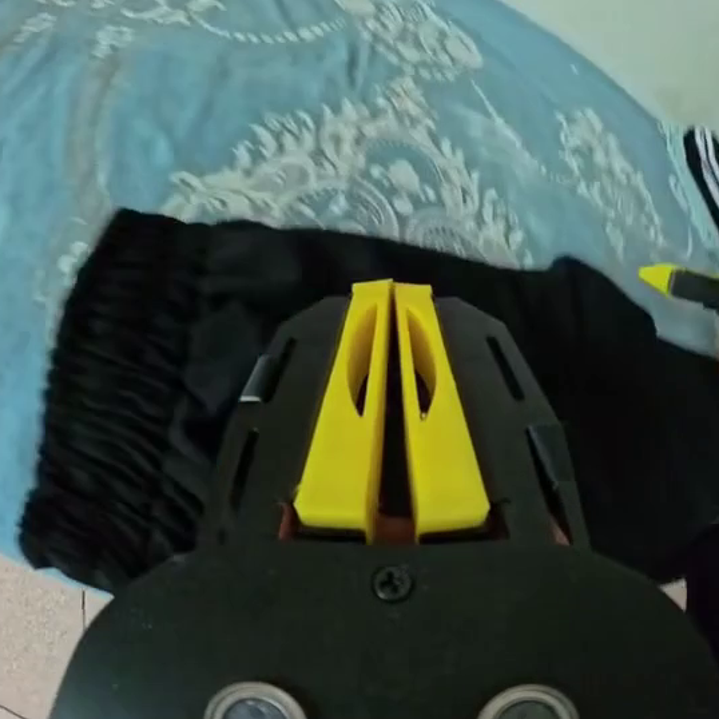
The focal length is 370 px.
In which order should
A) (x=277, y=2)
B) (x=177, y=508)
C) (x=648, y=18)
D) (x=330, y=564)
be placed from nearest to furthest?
(x=330, y=564) → (x=177, y=508) → (x=277, y=2) → (x=648, y=18)

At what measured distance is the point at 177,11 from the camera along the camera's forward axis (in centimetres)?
37.4

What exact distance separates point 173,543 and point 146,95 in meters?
0.460

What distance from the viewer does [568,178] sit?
0.563 m

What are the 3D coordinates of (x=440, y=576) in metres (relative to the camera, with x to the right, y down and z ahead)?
(0.012, 0.035, 0.055)

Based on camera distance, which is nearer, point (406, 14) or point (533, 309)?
point (533, 309)

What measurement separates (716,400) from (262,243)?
823 millimetres

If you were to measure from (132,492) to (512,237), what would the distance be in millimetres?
504

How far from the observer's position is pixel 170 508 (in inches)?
8.24

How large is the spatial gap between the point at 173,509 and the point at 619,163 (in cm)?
101.4

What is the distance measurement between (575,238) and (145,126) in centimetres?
62.9

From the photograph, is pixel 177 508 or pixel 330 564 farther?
pixel 177 508

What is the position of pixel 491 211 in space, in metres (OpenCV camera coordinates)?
(0.180, -0.200, 0.467)

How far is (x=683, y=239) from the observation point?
702 mm

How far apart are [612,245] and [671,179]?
60.8cm

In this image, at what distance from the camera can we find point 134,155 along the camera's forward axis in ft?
1.048

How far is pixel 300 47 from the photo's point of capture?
43.0 centimetres

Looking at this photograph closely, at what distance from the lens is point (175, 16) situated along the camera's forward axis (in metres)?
0.371

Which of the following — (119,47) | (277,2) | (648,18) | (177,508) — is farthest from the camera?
(648,18)

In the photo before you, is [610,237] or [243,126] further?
[610,237]

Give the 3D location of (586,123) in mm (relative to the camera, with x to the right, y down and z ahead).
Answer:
(527, -538, 659)

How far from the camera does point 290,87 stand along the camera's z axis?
407 mm

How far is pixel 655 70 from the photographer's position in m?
0.758
